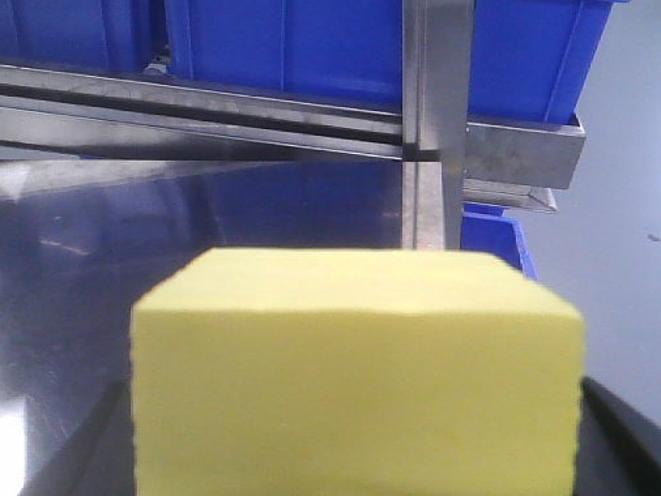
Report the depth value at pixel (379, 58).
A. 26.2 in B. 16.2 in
A
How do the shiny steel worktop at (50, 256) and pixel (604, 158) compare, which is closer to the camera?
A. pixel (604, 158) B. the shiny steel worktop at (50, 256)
B
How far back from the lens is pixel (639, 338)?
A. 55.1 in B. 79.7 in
A
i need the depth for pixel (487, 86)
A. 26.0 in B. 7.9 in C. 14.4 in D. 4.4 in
A
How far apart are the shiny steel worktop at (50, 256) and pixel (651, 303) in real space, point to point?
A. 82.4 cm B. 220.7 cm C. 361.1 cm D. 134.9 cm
D
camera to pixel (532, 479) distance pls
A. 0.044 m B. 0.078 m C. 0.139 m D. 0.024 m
B
